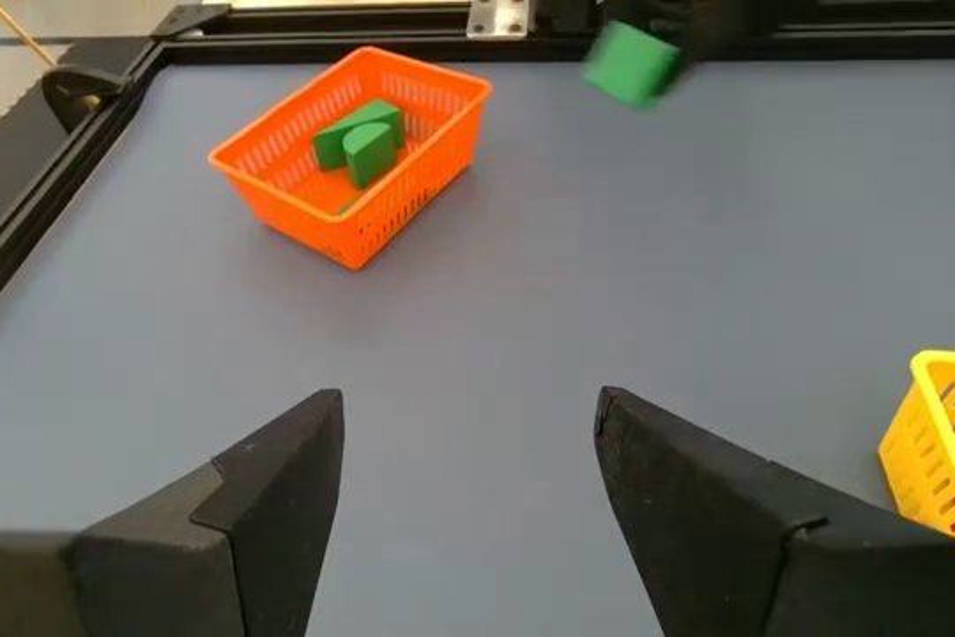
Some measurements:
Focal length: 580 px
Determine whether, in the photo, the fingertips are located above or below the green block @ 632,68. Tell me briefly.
The fingertips appear below the green block @ 632,68 in the photo.

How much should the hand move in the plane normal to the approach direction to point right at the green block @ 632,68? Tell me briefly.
Move 4 inches right and 3 inches up.

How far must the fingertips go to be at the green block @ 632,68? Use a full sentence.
The Euclidean distance from the gripper fingertips to the green block @ 632,68 is 9 inches.

